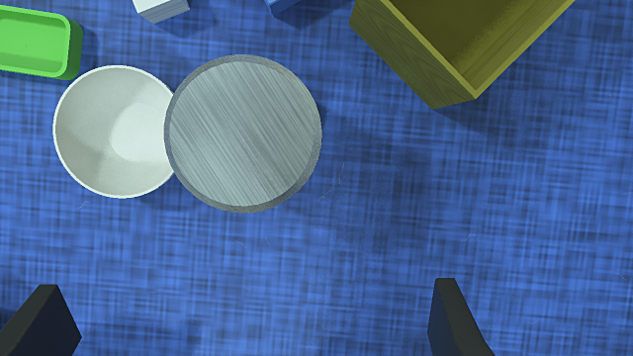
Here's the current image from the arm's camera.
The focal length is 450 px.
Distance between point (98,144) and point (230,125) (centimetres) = 15.1
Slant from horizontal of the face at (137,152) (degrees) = 0
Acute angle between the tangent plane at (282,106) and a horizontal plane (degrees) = 0
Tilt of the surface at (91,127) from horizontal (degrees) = 40
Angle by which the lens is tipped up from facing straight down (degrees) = 5
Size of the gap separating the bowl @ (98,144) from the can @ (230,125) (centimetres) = 1.0
